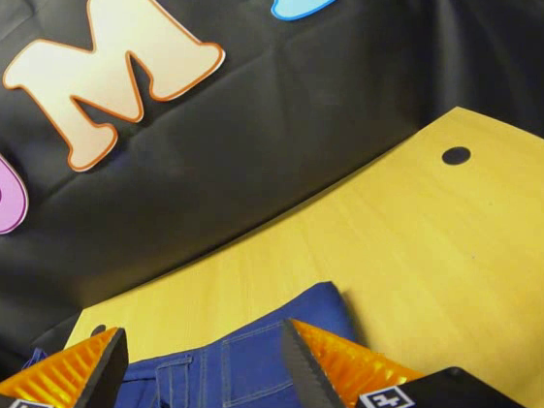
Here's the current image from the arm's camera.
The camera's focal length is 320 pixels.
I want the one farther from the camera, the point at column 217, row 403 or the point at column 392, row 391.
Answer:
The point at column 217, row 403
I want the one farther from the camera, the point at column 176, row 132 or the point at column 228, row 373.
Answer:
The point at column 176, row 132
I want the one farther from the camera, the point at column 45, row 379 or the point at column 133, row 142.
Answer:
The point at column 133, row 142
